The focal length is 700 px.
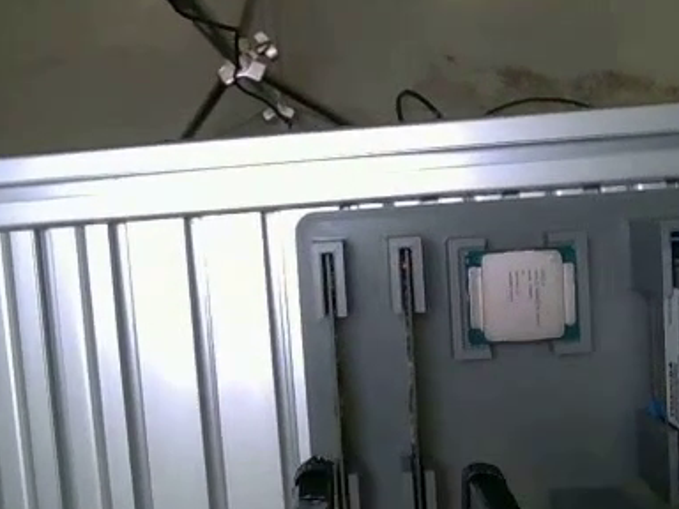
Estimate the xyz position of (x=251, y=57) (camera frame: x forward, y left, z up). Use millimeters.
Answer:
(808, 101, 227)

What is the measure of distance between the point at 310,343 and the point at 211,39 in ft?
1.433

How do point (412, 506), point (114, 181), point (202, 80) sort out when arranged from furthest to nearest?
point (202, 80), point (114, 181), point (412, 506)

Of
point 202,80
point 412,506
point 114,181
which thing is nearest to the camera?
point 412,506

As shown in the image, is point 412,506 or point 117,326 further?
point 117,326

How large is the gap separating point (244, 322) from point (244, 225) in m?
0.049

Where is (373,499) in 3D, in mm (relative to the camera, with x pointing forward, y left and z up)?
(338, -17, -120)

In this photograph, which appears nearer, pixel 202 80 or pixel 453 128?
pixel 453 128

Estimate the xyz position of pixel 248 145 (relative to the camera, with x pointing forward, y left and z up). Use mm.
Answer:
(348, 45, 54)

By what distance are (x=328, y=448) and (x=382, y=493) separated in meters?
0.035

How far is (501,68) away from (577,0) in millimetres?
173

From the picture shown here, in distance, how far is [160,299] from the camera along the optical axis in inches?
13.90

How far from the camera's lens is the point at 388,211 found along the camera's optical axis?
0.337 meters

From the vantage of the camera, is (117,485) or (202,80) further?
(202,80)

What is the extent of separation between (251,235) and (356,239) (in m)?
0.054

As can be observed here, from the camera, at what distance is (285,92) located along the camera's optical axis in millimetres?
887

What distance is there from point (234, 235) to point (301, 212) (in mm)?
36

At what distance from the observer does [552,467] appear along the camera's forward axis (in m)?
0.337

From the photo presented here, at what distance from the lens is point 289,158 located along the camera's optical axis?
0.347m

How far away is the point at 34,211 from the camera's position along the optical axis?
352 millimetres

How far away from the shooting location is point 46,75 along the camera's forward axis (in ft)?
4.046

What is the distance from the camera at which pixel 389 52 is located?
1.213 metres

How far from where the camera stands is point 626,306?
33.3 cm
